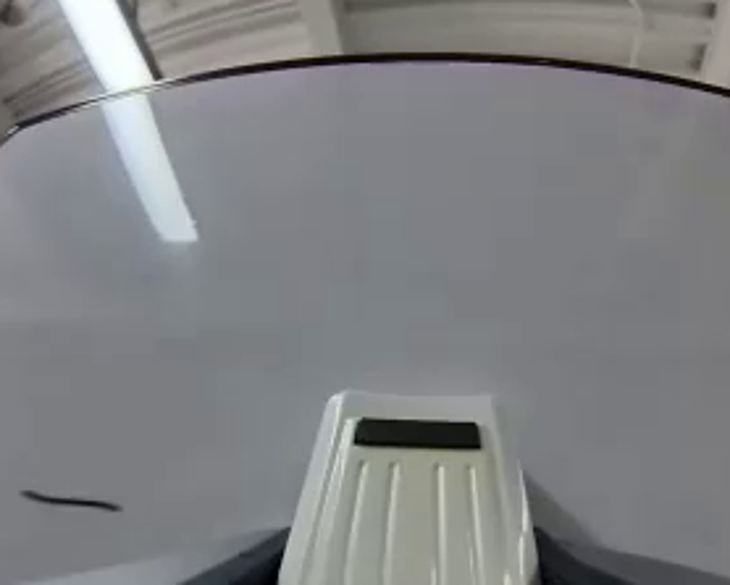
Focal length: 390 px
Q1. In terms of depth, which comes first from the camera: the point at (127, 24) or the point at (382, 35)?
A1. The point at (127, 24)

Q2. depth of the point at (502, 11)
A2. 1116 mm

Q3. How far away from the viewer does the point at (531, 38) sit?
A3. 1162 mm

